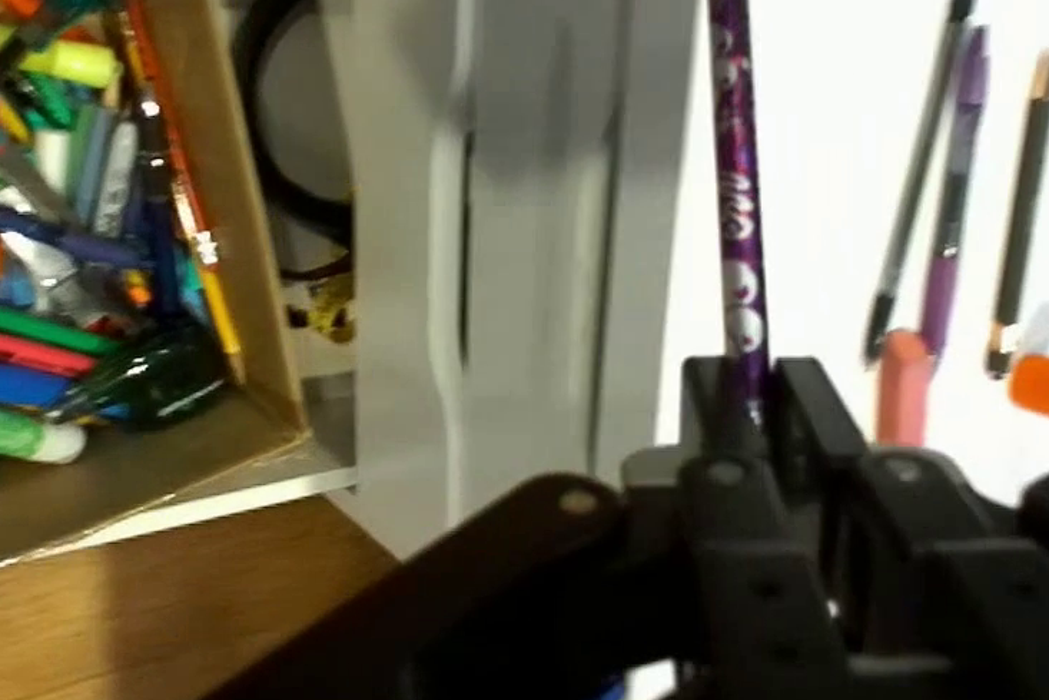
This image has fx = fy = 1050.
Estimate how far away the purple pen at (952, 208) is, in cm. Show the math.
Physical size ≈ 13.0 cm
Endpoints: (931, 353), (980, 26)
Size in the image = √((980 - 931)² + (353 - 26)²) = 331 px
Distance from the camera = focal length · physical size / size in the image = 1050 · 13.0 / 331 = 41.2 cm
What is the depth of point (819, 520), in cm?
13.9
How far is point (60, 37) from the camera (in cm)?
44.7
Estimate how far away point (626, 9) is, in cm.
36.3
